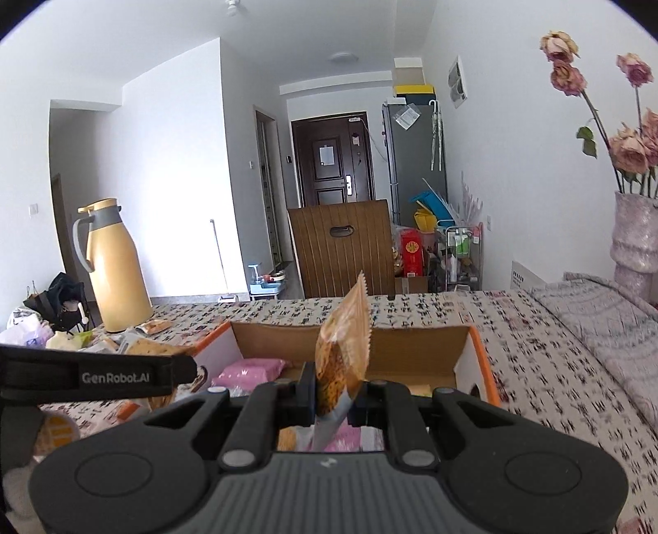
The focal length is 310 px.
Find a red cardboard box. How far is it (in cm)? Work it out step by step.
Position in the image: (412, 245)
Edges: (410, 229), (414, 275)
Span in the image = √((414 − 410)² + (275 − 229)²) = 46 px
Real span ≈ 28.0 cm
Distance from the camera = focal length × real span / span in the image = 310 × 28.0 / 46 = 188.7 cm
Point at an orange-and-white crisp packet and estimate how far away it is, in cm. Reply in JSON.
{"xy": [344, 340], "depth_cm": 9.6}
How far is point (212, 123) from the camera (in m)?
2.305
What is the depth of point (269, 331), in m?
0.400
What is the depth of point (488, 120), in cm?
132.2
